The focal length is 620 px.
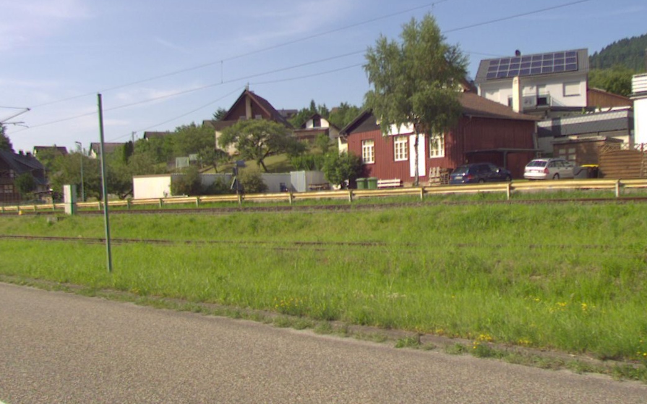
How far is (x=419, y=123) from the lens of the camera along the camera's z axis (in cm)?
4081

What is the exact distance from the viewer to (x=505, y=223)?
15.4 m

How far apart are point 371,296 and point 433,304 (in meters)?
1.04

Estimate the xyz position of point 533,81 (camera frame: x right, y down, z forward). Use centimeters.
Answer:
(1934, -1076, 5690)

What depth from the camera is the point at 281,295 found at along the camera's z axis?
901 cm

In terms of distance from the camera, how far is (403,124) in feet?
130

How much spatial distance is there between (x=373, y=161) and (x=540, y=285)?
4124 cm

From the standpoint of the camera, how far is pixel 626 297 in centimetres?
794

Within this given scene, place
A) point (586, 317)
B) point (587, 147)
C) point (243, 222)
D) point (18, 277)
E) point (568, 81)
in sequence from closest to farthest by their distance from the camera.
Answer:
point (586, 317)
point (18, 277)
point (243, 222)
point (587, 147)
point (568, 81)

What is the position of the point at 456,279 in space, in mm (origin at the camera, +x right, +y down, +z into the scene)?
(2105, 1202, 9789)

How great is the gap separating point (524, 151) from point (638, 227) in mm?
29572

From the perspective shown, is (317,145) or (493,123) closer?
(493,123)

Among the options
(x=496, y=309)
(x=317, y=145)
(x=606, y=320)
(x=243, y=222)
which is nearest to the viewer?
(x=606, y=320)

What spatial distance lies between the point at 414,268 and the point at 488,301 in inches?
89.1

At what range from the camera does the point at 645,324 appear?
235 inches

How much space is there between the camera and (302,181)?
201 ft

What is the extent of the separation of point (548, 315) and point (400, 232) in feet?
33.7

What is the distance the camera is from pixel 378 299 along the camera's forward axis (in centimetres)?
826

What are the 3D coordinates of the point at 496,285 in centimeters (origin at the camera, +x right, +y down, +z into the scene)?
(257, 120, 914)

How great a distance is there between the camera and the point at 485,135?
44.1 m

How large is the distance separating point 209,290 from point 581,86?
174 ft

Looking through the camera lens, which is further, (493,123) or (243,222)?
(493,123)

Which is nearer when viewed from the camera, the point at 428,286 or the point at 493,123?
the point at 428,286
